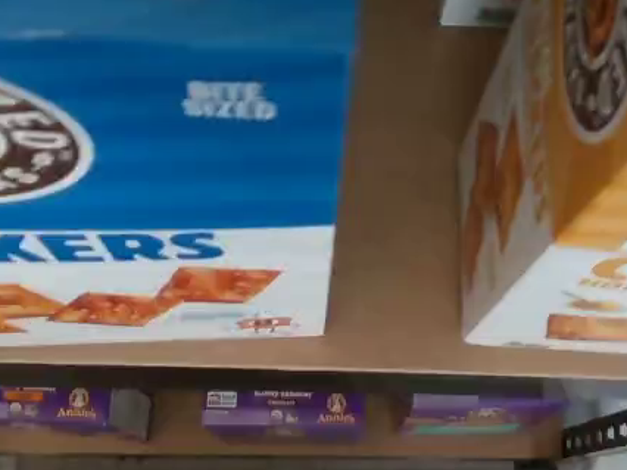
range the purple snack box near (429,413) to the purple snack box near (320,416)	10.5 cm.
